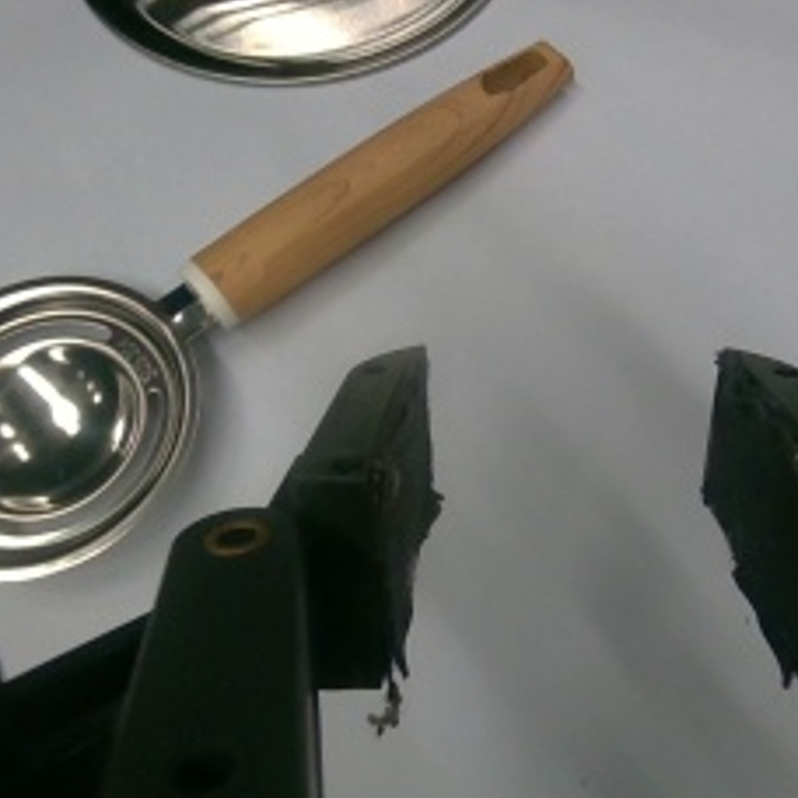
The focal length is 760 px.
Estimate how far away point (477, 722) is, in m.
0.165
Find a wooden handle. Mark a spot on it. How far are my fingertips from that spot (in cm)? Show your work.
Where the fingertips would meet: pixel (556, 421), depth: about 11.2 cm
Wooden handle: pixel (397, 169), depth: about 19.6 cm
Forward = object depth - fingertip depth = 19.6 - 11.2 = 8.4 cm
Right of the fingertips: about -3.4 cm
Down from the fingertips: about -6.0 cm
Straight-line distance = sqrt(forward^2 + right^2 + down^2) = sqrt(8.4^2 + (-3.4)^2 + (-6.0)^2) = 10.9 cm
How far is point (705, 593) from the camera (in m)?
0.176
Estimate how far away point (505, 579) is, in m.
0.176
